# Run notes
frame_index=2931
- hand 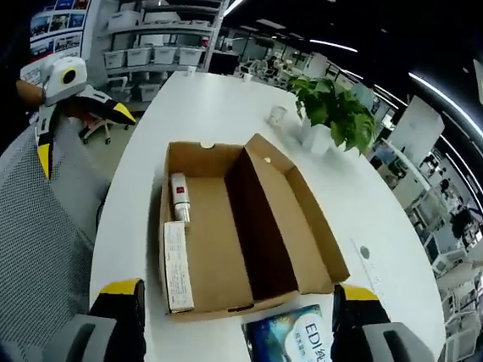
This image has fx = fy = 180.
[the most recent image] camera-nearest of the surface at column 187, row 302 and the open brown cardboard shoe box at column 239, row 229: the surface at column 187, row 302
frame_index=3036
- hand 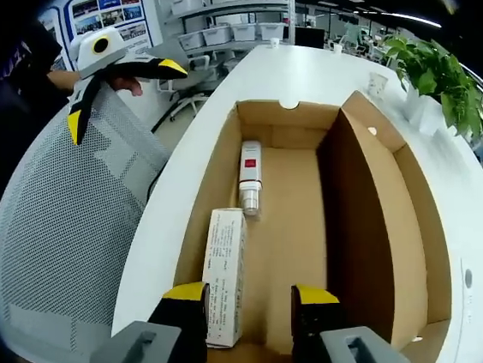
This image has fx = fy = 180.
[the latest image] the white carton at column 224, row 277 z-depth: 120mm
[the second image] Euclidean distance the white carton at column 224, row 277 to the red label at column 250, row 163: 154mm
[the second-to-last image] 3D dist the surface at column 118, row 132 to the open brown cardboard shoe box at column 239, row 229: 2087mm
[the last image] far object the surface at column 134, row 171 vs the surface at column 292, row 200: the surface at column 134, row 171
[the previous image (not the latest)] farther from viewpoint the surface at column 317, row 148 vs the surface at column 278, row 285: the surface at column 317, row 148
